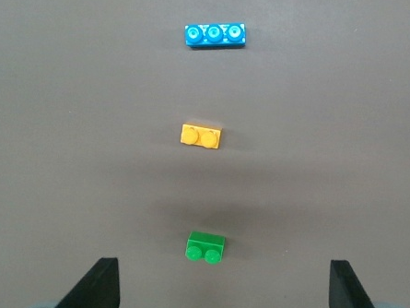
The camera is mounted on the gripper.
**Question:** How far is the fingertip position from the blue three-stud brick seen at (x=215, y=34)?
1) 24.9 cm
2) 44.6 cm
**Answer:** 2

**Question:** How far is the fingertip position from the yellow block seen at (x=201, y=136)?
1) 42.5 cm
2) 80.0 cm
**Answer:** 1

